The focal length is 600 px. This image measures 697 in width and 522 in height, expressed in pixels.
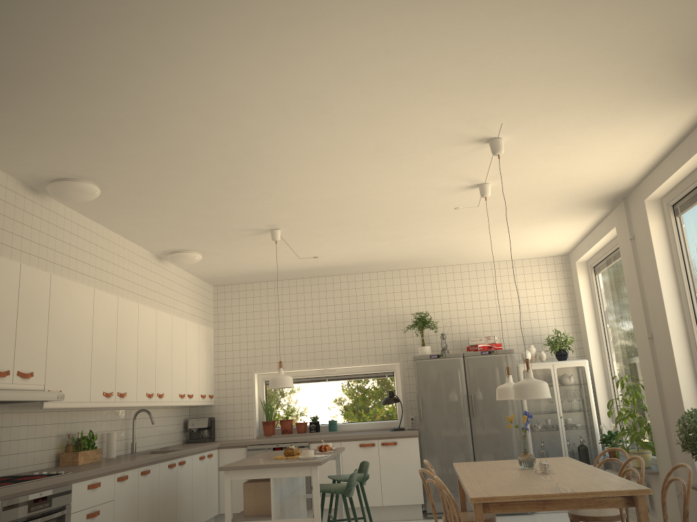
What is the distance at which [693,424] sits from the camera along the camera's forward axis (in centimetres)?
415

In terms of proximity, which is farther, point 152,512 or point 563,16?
point 152,512

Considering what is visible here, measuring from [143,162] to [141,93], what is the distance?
92cm

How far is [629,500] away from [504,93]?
2270mm

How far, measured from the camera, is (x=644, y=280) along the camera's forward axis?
5.14 metres

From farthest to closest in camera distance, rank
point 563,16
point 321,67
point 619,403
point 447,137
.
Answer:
point 619,403 > point 447,137 > point 321,67 > point 563,16

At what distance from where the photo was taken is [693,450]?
4161 mm

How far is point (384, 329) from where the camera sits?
7.57 m

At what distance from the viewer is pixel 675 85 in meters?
3.43

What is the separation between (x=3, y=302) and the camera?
12.7 feet

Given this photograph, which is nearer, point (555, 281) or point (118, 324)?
point (118, 324)

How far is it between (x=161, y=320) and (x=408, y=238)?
2.70m

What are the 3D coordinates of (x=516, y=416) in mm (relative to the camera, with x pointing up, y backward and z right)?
(-1765, -6661, 1859)

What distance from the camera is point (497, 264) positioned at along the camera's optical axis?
759 cm

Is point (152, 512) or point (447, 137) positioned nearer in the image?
point (447, 137)

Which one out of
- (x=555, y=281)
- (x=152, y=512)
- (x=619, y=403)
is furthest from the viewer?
(x=555, y=281)

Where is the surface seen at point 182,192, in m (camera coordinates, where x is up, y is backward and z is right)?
(0.48, -4.57, -1.26)

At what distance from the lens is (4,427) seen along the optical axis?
4.25 metres

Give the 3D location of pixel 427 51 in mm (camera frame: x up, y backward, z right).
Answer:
(997, -2927, 381)

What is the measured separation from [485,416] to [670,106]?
13.4 feet

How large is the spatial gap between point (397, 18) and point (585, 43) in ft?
3.23

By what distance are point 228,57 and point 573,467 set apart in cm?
337

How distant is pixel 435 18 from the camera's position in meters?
2.68
